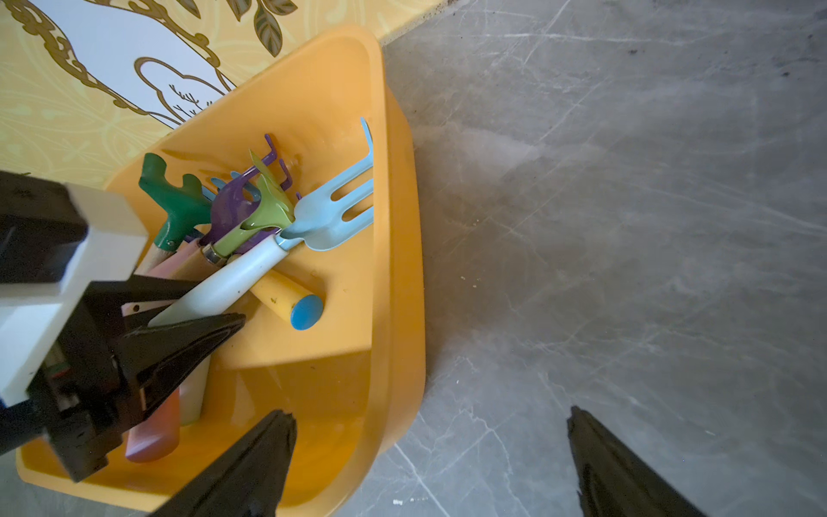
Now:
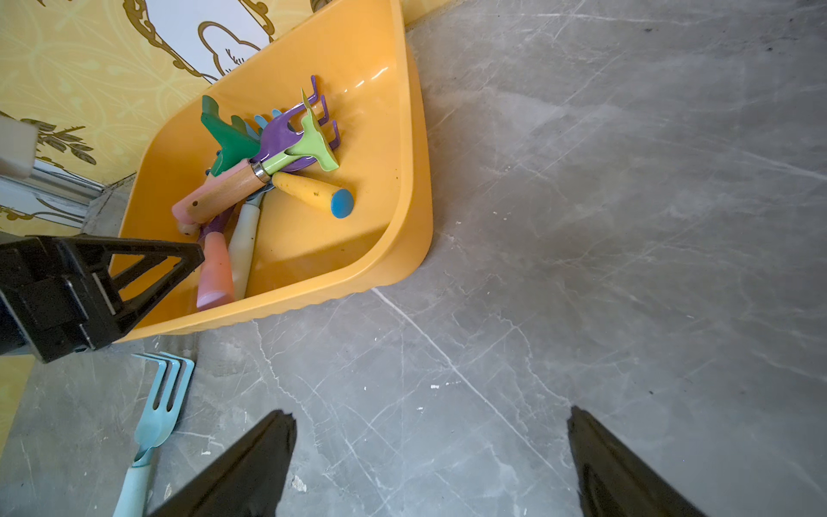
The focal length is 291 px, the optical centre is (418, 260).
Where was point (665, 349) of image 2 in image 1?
[680, 477]
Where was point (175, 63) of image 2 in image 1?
[115, 103]
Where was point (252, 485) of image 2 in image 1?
on the gripper
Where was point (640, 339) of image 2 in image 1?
[646, 460]
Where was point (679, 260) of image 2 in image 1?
[690, 352]
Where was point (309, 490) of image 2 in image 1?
out of view
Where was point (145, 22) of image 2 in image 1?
[73, 62]
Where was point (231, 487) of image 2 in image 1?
on the gripper
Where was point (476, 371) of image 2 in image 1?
[446, 485]
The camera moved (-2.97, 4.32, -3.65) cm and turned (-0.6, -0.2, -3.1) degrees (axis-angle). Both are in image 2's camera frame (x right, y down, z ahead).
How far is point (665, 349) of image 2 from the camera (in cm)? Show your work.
Match in image 1: (680, 477)
Lens distortion: small, but non-square pixels can throw off triangulation
Depth by eye ≈ 15.7 cm
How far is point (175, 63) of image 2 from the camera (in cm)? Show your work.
Match in image 1: (115, 103)
Lens distortion: small, but non-square pixels can throw off triangulation
Depth by eye ≈ 38.4 cm
